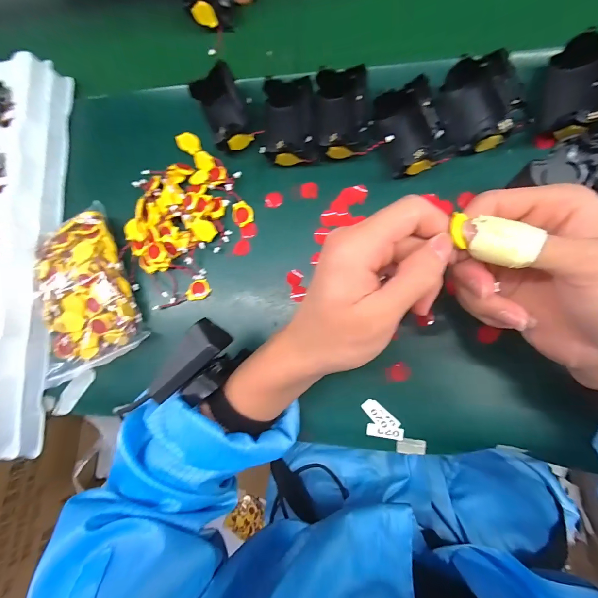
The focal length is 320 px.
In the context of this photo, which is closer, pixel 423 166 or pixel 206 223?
pixel 423 166

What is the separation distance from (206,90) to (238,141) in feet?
0.19

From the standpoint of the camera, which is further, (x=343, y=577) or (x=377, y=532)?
(x=377, y=532)

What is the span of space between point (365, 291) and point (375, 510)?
9.95 inches

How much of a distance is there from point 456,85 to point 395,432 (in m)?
0.31

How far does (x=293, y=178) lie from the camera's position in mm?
316

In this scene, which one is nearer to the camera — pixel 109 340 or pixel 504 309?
pixel 504 309

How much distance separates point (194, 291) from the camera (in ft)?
1.06

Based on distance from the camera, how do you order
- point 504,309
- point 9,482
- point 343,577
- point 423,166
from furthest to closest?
point 9,482
point 423,166
point 343,577
point 504,309

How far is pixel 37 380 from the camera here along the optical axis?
1.117 feet

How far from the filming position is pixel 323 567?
24.2 cm

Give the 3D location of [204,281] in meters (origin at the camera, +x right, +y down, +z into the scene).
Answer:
(-0.097, -0.018, 0.324)

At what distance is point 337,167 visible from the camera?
0.31 metres

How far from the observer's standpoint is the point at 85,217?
0.33 metres

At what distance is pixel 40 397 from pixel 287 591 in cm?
31.1

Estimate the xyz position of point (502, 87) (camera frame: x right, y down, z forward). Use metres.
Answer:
(0.174, -0.181, 0.272)

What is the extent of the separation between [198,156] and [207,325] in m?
0.19

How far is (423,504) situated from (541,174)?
37.2 cm

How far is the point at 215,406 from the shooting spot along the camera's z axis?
243mm

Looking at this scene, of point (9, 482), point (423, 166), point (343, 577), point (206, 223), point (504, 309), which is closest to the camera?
point (504, 309)

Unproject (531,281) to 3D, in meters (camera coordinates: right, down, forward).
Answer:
(0.149, -0.011, 0.204)

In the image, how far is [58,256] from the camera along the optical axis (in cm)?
32.5

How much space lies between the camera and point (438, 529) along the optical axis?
14.40 inches
